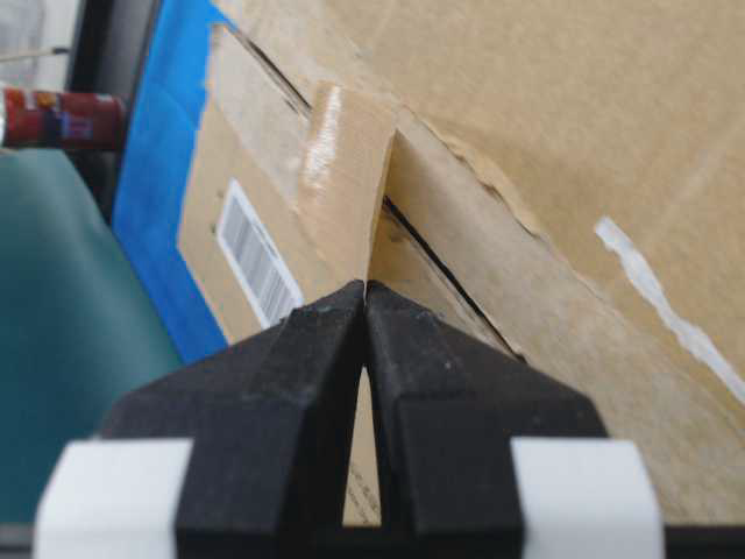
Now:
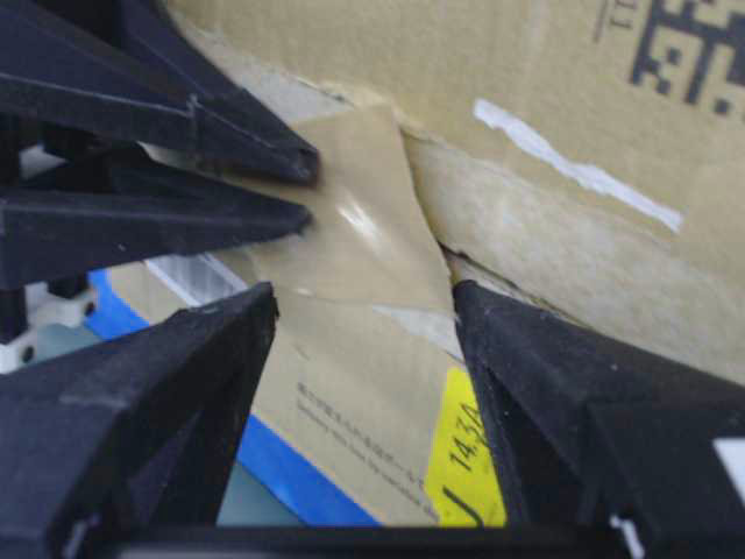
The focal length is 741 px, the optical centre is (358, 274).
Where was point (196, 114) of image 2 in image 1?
moved
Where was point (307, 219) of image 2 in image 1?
moved
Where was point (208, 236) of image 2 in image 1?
moved
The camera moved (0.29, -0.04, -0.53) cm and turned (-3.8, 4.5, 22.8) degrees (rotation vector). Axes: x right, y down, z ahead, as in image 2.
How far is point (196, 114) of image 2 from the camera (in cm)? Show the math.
Same point in image 1: it moved, so can't triangulate
Depth ≈ 15.5 cm
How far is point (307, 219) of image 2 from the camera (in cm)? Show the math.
Same point in image 1: it moved, so can't triangulate
Depth ≈ 17.8 cm
